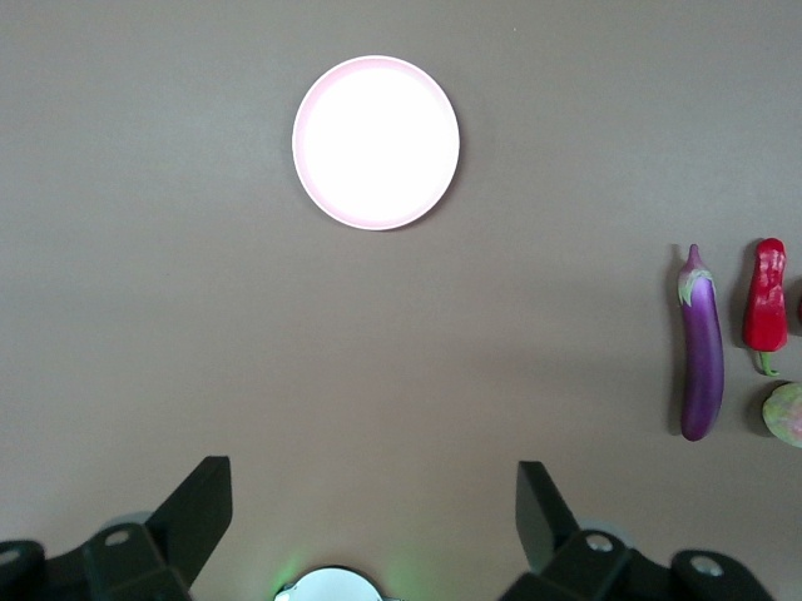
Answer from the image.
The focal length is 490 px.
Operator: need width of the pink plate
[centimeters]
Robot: 19.8 cm
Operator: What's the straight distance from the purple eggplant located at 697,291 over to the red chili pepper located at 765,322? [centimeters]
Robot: 9.5 cm
